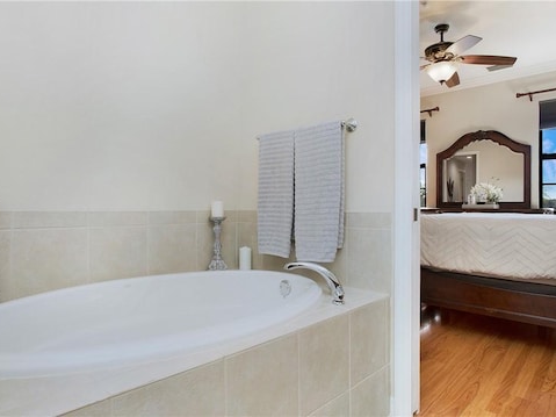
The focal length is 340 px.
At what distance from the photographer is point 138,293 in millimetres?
1530

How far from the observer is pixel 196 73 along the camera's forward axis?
1.98 meters

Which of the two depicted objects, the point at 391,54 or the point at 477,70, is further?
the point at 477,70

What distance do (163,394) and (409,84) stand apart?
1.42 m

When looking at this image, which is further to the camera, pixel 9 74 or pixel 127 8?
pixel 127 8

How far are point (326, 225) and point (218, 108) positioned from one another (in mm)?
1010

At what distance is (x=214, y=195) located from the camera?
205cm

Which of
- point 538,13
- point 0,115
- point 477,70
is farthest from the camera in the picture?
point 477,70

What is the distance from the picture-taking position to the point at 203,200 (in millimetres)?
1994

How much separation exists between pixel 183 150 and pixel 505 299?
2.17 meters

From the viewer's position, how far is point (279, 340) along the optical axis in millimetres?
957

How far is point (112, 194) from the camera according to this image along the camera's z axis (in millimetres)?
1611

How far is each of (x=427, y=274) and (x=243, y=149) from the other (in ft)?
5.30

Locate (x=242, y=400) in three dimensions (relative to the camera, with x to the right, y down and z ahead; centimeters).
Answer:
(-9, 48, 86)

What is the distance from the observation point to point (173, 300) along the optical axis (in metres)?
1.63

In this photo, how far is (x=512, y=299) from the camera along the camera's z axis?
218cm

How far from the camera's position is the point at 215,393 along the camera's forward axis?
81 cm

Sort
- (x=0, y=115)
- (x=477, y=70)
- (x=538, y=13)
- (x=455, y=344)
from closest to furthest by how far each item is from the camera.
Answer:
(x=0, y=115) < (x=455, y=344) < (x=538, y=13) < (x=477, y=70)

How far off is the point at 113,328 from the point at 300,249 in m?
0.91

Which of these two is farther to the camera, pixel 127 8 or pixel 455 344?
pixel 455 344

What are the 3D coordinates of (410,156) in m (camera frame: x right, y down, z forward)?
(0.55, -0.22, 1.45)

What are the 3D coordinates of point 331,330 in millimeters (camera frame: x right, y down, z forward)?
(174, 400, 1133)

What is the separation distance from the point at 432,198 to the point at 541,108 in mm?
1635
